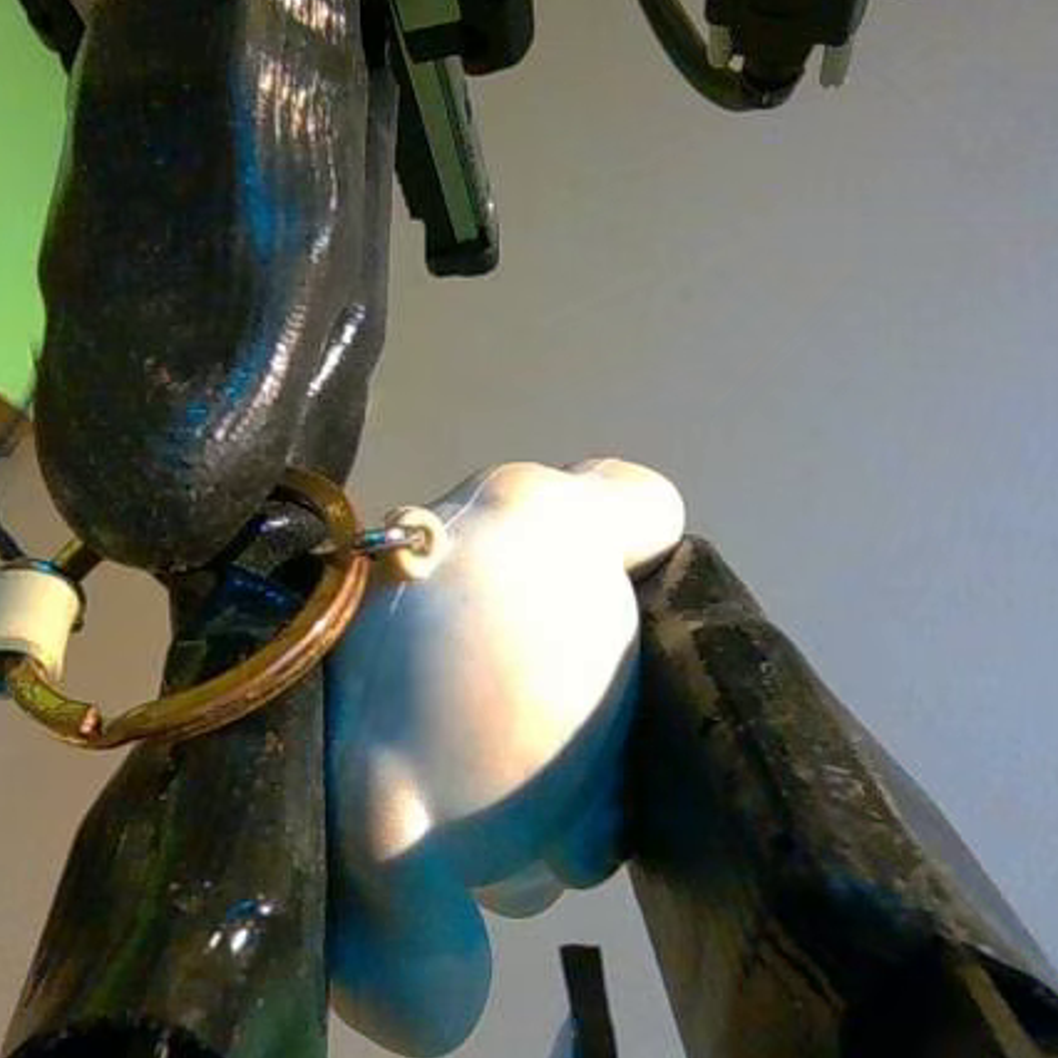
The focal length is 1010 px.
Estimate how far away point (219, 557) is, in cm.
7.8
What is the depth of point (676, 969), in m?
0.07
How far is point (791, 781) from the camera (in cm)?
6.2
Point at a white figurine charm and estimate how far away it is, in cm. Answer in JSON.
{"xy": [480, 684], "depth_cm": 7.3}
